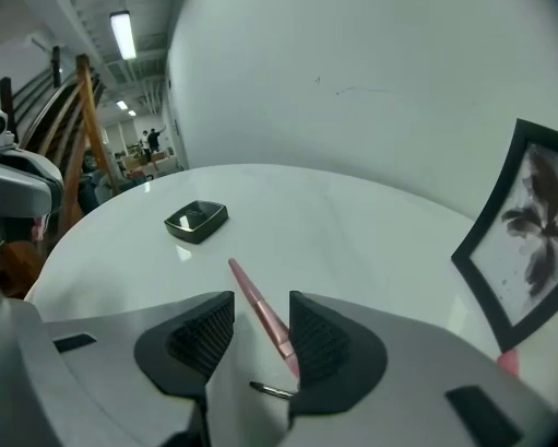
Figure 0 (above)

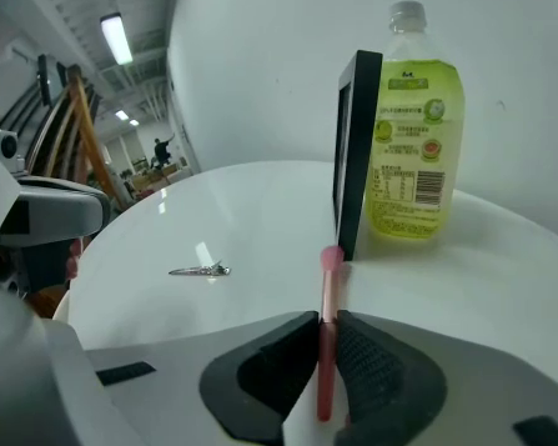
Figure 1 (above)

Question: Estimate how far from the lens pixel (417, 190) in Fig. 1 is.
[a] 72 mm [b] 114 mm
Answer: [b] 114 mm

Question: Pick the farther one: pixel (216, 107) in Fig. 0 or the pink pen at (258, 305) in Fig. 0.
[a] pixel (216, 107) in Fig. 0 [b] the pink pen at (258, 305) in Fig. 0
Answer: [a] pixel (216, 107) in Fig. 0

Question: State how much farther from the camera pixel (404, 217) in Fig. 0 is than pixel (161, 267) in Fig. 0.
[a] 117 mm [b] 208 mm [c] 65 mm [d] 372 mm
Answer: [c] 65 mm

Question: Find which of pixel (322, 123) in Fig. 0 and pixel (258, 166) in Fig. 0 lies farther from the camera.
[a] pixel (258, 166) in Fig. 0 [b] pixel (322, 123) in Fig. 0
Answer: [a] pixel (258, 166) in Fig. 0

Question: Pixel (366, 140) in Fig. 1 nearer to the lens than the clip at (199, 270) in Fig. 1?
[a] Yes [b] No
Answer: [a] Yes

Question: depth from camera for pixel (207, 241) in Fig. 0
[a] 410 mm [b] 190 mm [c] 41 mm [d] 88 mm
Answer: [b] 190 mm

